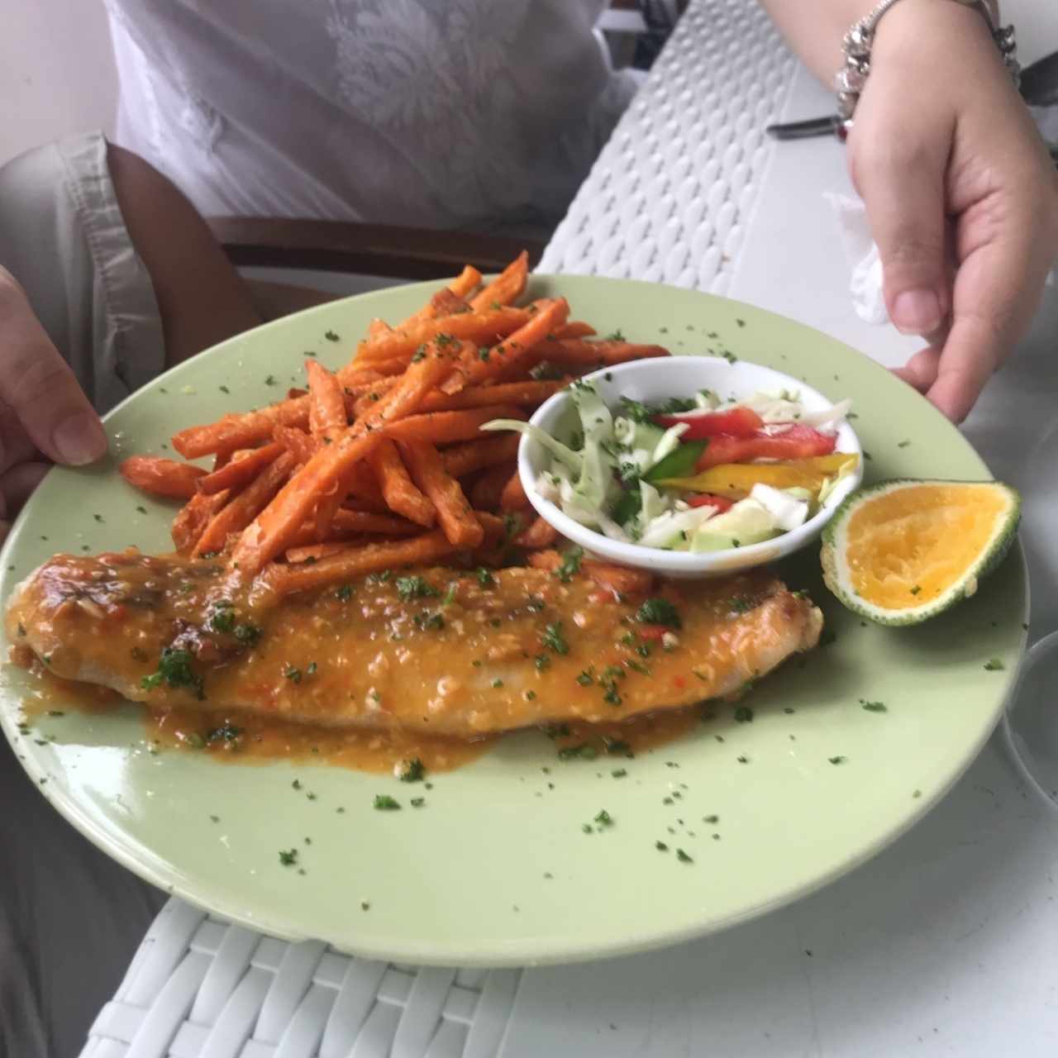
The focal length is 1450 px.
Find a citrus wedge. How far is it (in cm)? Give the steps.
Position in the image: (917, 545)
Edge pixels: (823, 577), (1020, 509)
Apparent span = sqrt((1020 - 823)^2 + (577 - 509)^2) = 208 px
Actual span: about 5.2 cm
Depth = focal length * actual span / apparent span = 1450 * 5.2 / 208 = 36.2 cm
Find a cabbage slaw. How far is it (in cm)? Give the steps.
Position in the image: (660, 464)
Edge pixels: (482, 429), (853, 467)
Apparent span = sqrt((853 - 482)^2 + (467 - 429)^2) = 373 px
Actual span: about 10.3 cm
Depth = focal length * actual span / apparent span = 1450 * 10.3 / 373 = 40.0 cm
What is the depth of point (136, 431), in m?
0.439
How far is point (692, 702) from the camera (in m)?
0.358
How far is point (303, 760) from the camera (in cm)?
35.7
